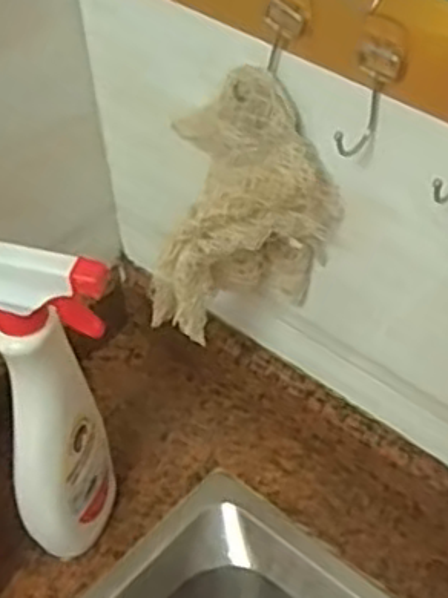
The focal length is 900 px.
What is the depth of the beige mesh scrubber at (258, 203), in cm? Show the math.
Endpoints: (239, 65), (202, 345)
True size ≈ 17.4 cm
Size in the image = sqrt((239 - 202)^2 + (345 - 65)^2) = 282 px
Distance from the camera = focal length * true size / size in the image = 900 * 17.4 / 282 = 55.5 cm
